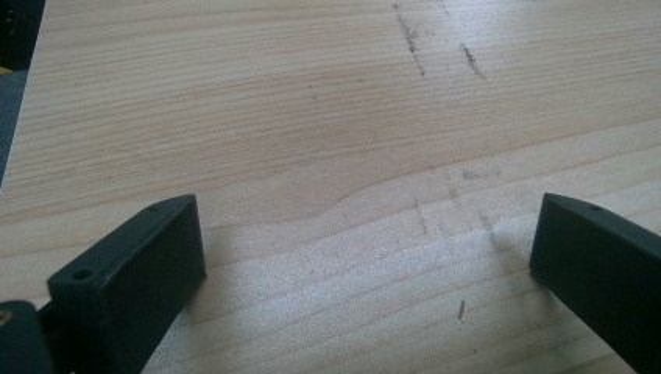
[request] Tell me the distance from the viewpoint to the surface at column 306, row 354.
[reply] Roughly 88 millimeters
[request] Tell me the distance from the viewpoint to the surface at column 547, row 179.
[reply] Roughly 110 millimeters
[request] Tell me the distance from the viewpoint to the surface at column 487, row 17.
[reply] Roughly 144 millimeters
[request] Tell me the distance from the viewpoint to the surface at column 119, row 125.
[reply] Roughly 121 millimeters
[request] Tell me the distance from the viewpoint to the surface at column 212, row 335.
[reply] Roughly 90 millimeters
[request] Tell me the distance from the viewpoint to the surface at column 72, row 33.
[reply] Roughly 142 millimeters
